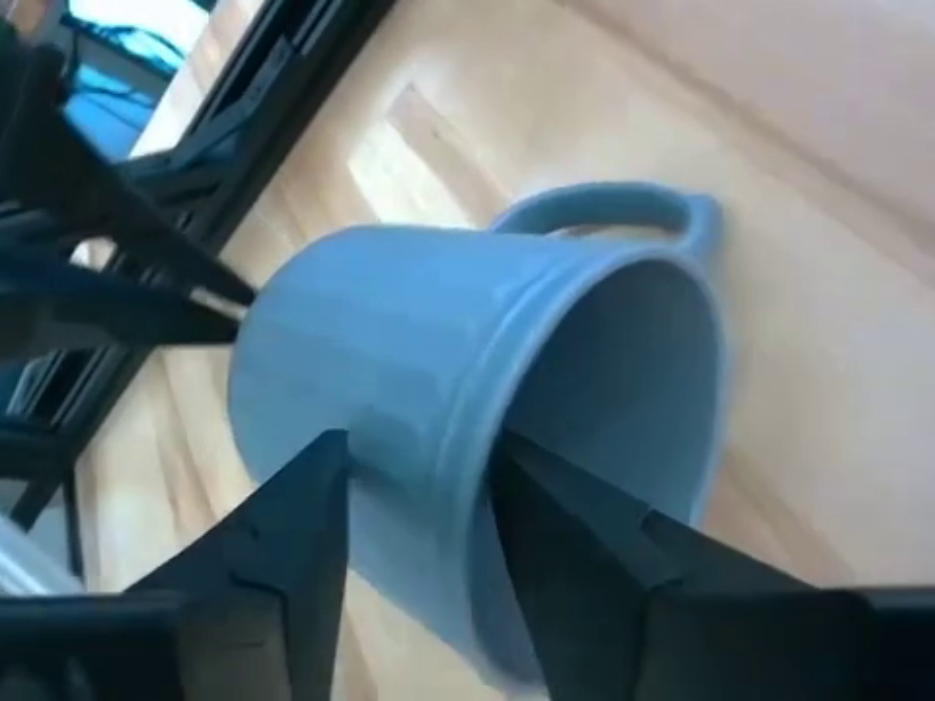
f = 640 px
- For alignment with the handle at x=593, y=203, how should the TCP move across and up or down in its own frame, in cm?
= 5.0 right and 3.1 up
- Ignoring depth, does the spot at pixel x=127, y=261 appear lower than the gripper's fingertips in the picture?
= No
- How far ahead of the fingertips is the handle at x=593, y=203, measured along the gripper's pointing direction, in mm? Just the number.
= 84
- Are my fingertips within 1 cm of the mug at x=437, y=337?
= No
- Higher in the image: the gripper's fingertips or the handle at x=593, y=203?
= The handle at x=593, y=203
